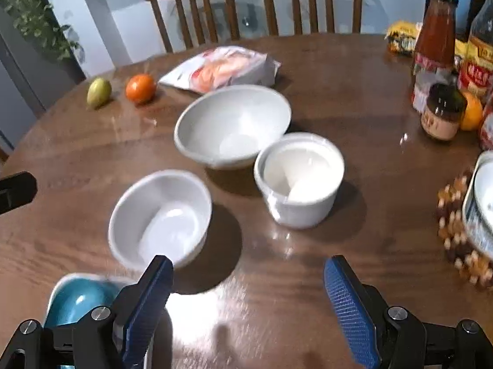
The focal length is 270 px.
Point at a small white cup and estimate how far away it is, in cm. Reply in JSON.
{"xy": [297, 171], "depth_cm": 28.7}
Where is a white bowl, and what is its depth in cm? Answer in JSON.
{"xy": [222, 132], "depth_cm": 36.1}
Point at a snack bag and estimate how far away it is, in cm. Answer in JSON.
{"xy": [222, 66], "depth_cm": 40.1}
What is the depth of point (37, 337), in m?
0.06
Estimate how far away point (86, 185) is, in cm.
37.1
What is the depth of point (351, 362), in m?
0.19
